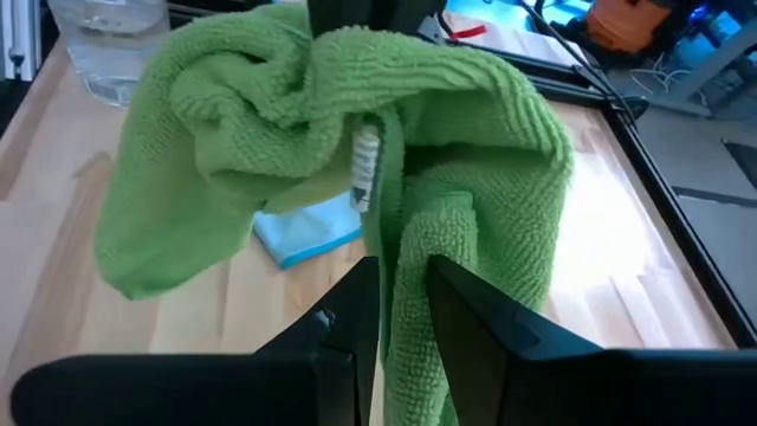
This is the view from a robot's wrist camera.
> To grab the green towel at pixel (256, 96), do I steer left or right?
left
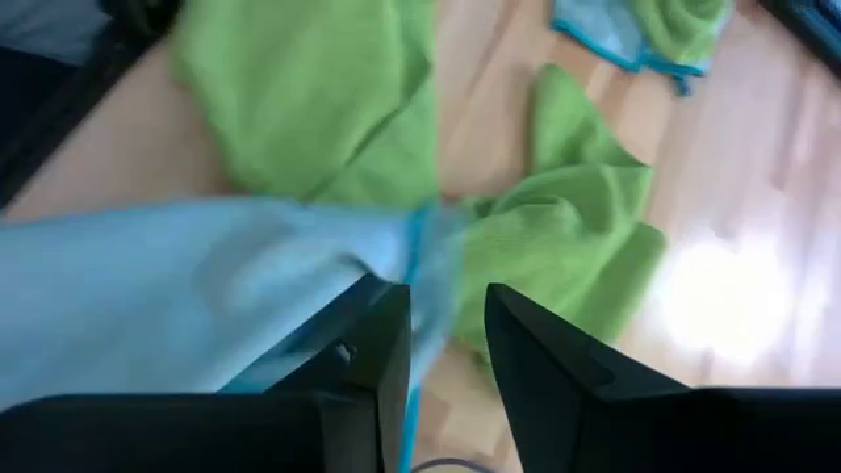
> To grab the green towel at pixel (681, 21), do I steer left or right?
right
